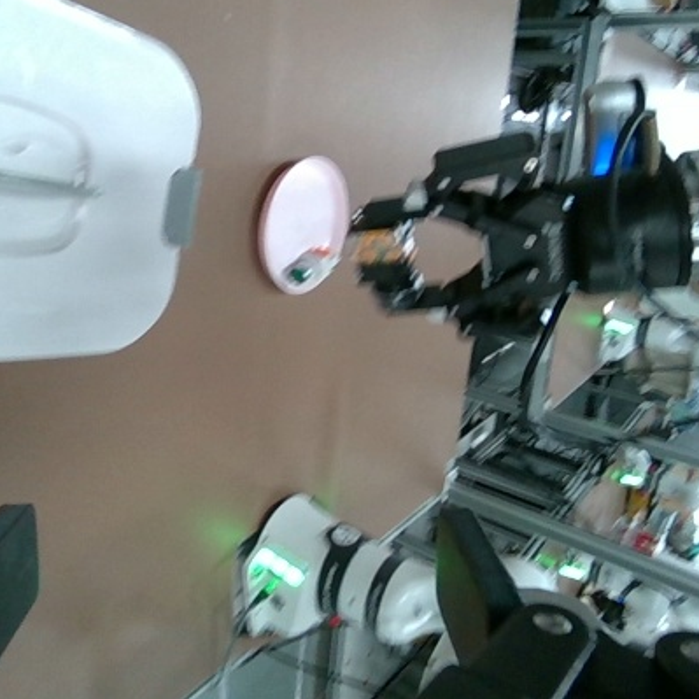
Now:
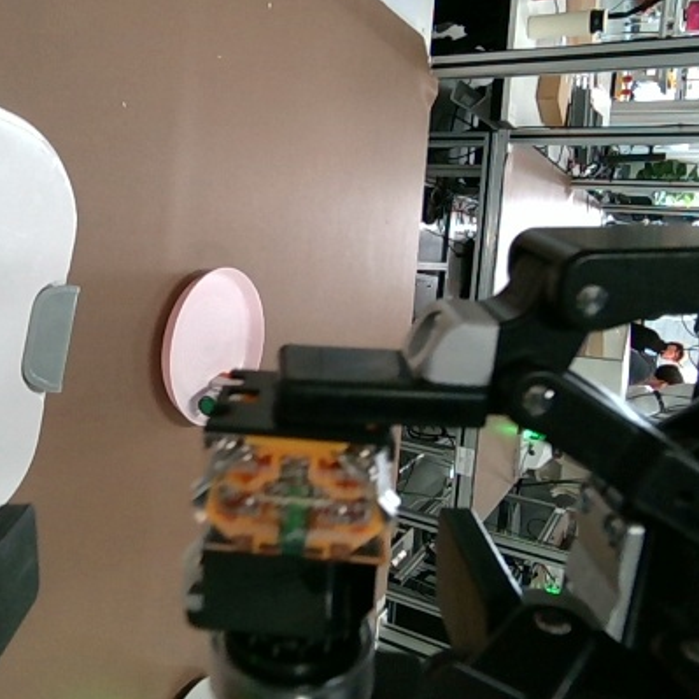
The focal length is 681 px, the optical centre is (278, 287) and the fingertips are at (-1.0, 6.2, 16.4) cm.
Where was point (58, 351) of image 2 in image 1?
[186, 218]
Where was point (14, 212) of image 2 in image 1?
[156, 114]
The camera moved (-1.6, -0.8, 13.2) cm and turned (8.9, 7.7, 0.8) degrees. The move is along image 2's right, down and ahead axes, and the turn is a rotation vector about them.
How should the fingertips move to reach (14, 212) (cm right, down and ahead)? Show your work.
Same point in image 1: (156, 114)
Lens distortion: small
Without the rotation = (156, 114) rotated by (-8.9, -7.7, -0.8) degrees = (61, 222)
Disparity in x = 61 - 14 = 47 px
Pixels from centre = 61 - 278 = -217 px
Depth = (focal length * move right - pixels from centre * move ahead) / disparity = (681 * (-1.6) - (-217) * 13.2) / 47 = (-1089.6 - (-2864.4)) / 47 = 1774.8 / 47 = 37.8 cm
Right of the camera = (x - centre x) * depth / focal length = (14 - 278) * 37.8 / 681 = -14.7 cm
Down from the camera = (y - centre y) * depth / focal length = (212 - 287) * 37.8 / 681 = -4.2 cm
Offset = (right, down, depth) - fingertips = (-14.7, -4.2, 37.8) - (-1.0, 6.2, 16.4) = (-13.7, -10.4, 21.4) cm
Between the fingers? no
